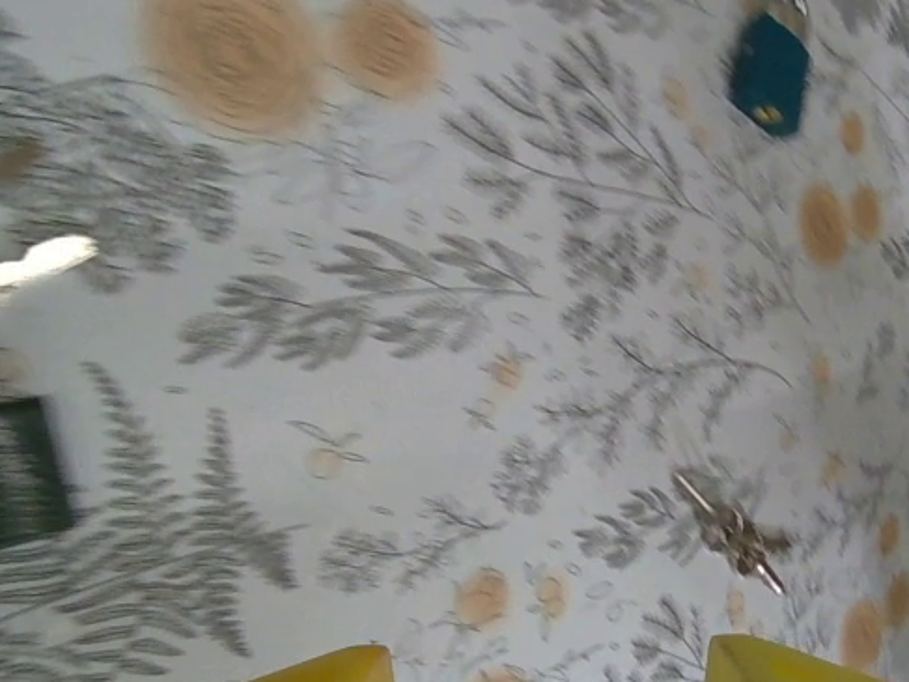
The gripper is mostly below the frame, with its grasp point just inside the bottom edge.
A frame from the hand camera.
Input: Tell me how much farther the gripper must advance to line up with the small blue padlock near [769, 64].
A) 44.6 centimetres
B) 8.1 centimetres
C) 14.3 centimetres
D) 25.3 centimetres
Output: D) 25.3 centimetres
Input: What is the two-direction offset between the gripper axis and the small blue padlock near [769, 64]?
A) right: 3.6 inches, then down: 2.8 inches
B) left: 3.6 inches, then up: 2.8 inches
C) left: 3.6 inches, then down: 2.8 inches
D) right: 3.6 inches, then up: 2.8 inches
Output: D) right: 3.6 inches, then up: 2.8 inches
